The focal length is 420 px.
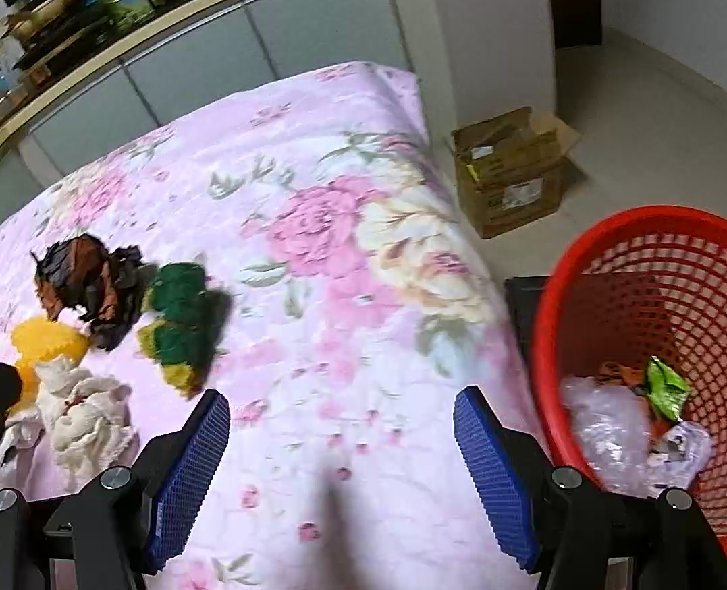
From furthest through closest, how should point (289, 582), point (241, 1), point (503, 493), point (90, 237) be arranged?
point (241, 1), point (90, 237), point (289, 582), point (503, 493)

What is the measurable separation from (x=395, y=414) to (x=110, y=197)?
14.62 inches

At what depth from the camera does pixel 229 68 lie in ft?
3.140

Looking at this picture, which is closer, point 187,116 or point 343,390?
point 343,390

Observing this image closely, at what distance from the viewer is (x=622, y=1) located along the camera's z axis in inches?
55.31

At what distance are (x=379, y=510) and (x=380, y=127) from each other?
266 mm

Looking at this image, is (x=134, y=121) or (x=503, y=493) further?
(x=134, y=121)

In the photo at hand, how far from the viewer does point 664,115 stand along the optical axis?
123.1cm

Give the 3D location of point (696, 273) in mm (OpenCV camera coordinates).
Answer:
(235, -15, 222)

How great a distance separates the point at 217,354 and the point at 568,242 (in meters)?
1.031

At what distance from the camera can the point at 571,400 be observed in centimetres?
25.6

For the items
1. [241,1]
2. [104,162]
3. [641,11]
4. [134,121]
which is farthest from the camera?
[641,11]

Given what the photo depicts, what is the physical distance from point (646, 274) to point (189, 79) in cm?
111.8

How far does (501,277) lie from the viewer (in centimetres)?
100.9

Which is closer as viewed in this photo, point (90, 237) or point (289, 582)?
point (289, 582)

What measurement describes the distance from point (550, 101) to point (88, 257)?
1167 mm

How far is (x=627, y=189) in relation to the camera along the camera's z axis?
3.495 feet

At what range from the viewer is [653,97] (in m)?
1.312

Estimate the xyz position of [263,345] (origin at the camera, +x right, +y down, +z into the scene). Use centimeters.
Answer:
(-5.1, 2.6, 20.8)

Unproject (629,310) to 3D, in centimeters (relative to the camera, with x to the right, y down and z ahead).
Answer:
(19.9, 1.2, 26.4)

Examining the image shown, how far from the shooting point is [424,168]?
275mm

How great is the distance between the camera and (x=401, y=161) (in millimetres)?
273

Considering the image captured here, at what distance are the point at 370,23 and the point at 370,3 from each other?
0.204 feet
